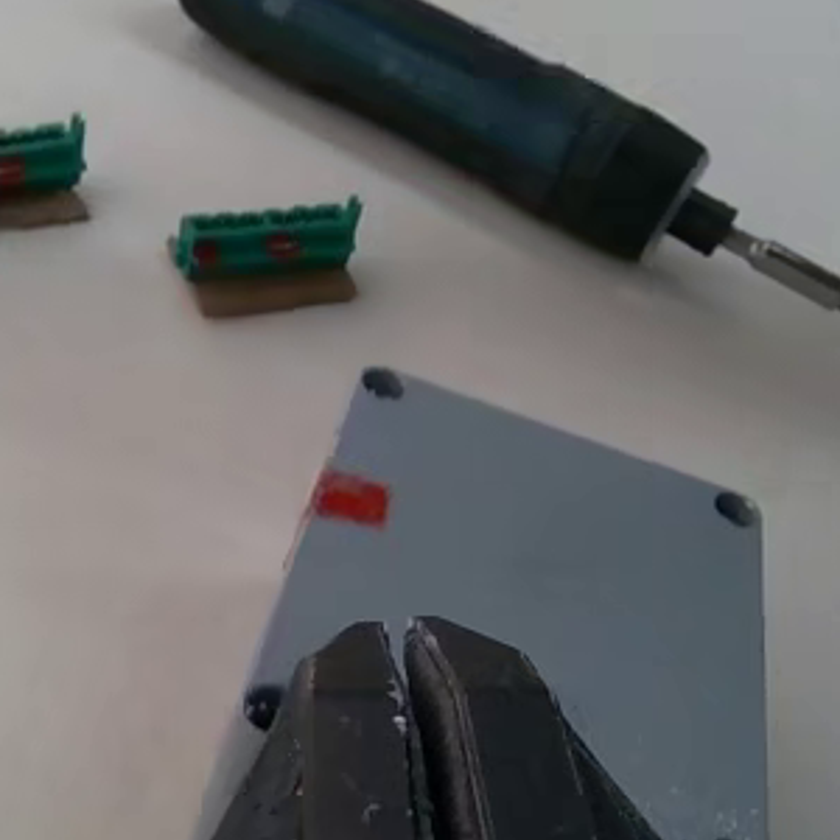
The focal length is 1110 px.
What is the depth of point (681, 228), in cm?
31.7
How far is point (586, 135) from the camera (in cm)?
30.7
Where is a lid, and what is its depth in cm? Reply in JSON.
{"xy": [544, 617], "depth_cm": 15.9}
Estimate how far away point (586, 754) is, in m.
0.073
